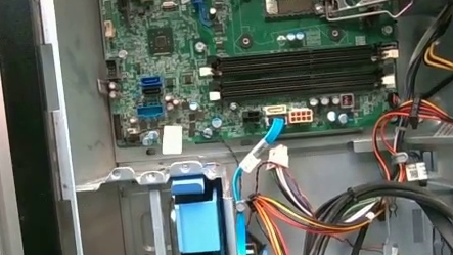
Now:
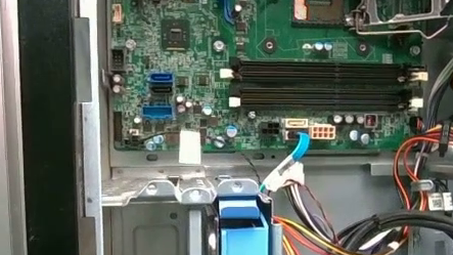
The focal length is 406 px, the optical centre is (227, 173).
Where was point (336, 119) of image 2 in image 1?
[313, 102]
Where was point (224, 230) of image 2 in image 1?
[177, 205]
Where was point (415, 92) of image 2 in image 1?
[388, 70]
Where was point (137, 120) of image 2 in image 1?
[133, 120]
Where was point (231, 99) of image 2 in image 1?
[211, 94]
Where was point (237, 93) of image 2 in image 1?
[217, 88]
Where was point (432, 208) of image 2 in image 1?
[409, 179]
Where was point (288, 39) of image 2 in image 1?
[263, 33]
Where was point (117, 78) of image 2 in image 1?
[112, 85]
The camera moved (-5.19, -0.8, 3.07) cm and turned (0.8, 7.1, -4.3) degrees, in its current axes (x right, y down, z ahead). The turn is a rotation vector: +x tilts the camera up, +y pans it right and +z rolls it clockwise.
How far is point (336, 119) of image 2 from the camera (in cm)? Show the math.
Same point in image 1: (313, 102)
Lens distortion: small
Corrected for the turn = (313, 102) rotated by (-0.8, -7.1, 4.3) degrees = (266, 114)
Shift in x = 266 - 336 = -70 px
Pixels from centre = 266 - 227 = 39 px
Depth = (focal length * move right - pixels from centre * move ahead) / shift = (406 * (-5.19) - 39 * 3.07) / (-70) = (-2107.14 - 119.73) / (-70) = -2226.87 / (-70) = 31.8 cm
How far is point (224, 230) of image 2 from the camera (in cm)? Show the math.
Same point in image 1: (177, 205)
Lens distortion: small
Corrected for the turn = (177, 205) rotated by (-0.8, -7.1, 4.3) degrees = (122, 206)
Shift in x = 122 - 224 = -102 px
Pixels from centre = 122 - 227 = -105 px
Depth = (focal length * move right - pixels from centre * move ahead) / shift = (406 * (-5.19) - (-105) * 3.07) / (-102) = (-2107.14 - (-322.35)) / (-102) = -1784.79 / (-102) = 17.5 cm
